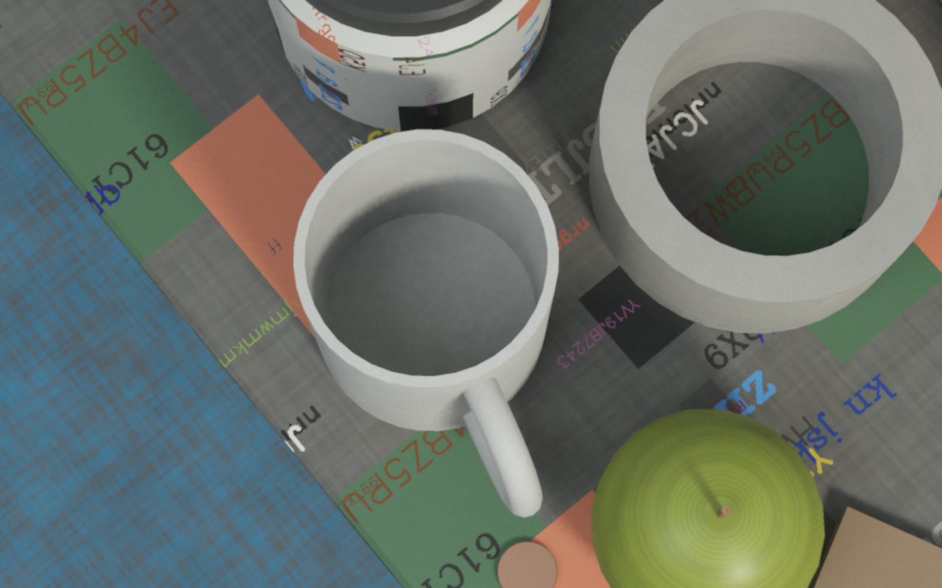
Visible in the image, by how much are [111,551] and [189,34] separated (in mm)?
736

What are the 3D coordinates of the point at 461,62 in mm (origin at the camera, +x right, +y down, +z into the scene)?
(-3, -67, 550)

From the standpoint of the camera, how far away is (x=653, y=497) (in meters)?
0.531

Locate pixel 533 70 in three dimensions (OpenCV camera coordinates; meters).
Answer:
(0.020, -0.072, 0.617)

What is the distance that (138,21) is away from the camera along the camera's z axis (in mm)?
620

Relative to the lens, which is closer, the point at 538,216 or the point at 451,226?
the point at 538,216

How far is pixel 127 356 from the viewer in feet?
4.327

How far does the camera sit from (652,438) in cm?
54.3

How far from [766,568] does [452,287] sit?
137 millimetres

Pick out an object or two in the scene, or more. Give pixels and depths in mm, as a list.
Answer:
- mug (433,289): 597 mm

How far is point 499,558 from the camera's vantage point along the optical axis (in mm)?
584

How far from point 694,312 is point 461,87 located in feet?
0.328

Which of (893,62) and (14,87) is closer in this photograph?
(893,62)

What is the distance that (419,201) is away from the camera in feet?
1.931

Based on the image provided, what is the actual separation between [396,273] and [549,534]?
0.309 ft

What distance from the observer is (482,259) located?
59.9 centimetres

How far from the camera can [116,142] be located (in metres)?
0.611

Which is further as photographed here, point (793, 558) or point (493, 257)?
point (493, 257)
